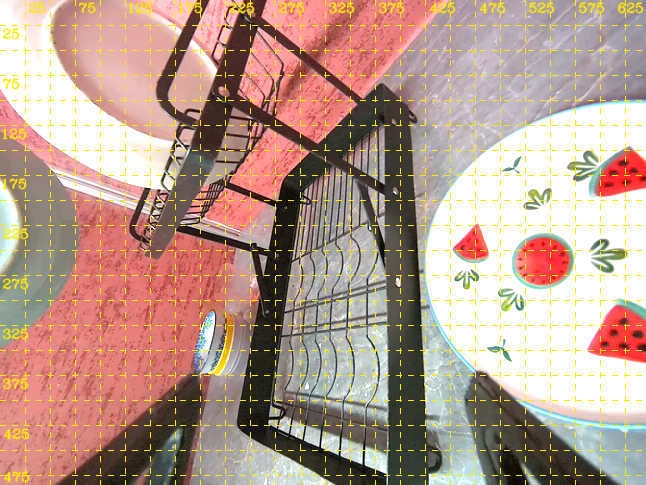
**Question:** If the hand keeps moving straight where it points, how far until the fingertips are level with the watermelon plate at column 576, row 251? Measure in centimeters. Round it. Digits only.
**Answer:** 10

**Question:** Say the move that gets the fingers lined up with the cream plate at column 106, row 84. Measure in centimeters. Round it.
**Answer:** left by 17; up by 9

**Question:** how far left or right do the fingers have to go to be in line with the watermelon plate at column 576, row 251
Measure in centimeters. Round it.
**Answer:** right by 18

